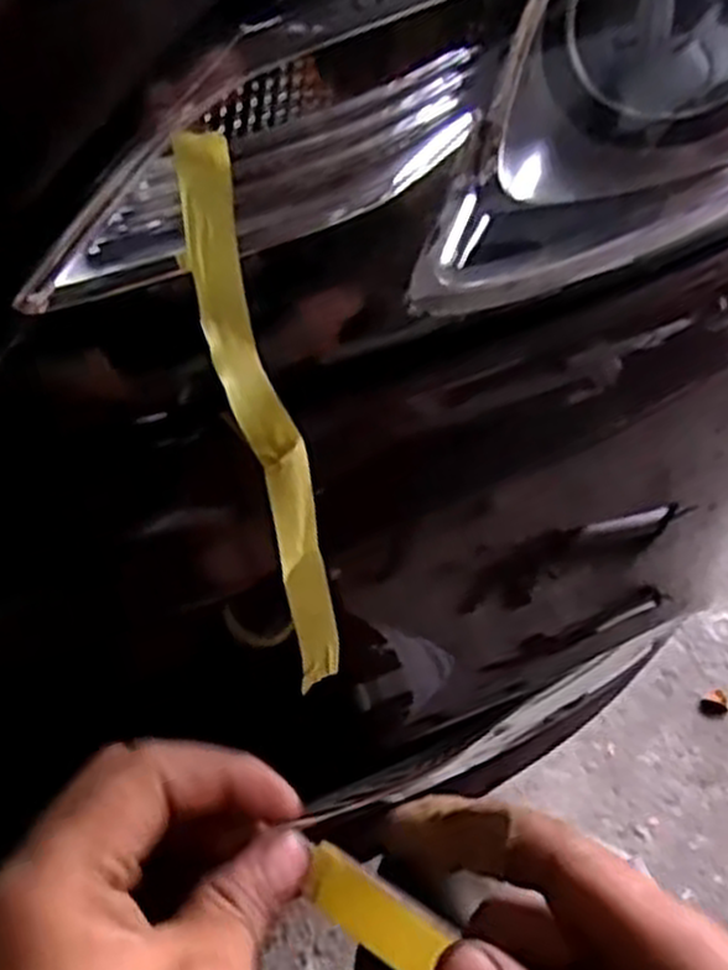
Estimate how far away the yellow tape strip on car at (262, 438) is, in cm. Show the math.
Edge pixels: (186, 133), (326, 676)
Real size ≈ 17.1 cm
Size in the image = sqrt((326 - 186)^2 + (676 - 133)^2) = 561 px
Focal length ≈ 940 px
Depth = focal length * real size / size in the image = 940 * 17.1 / 561 = 28.7 cm
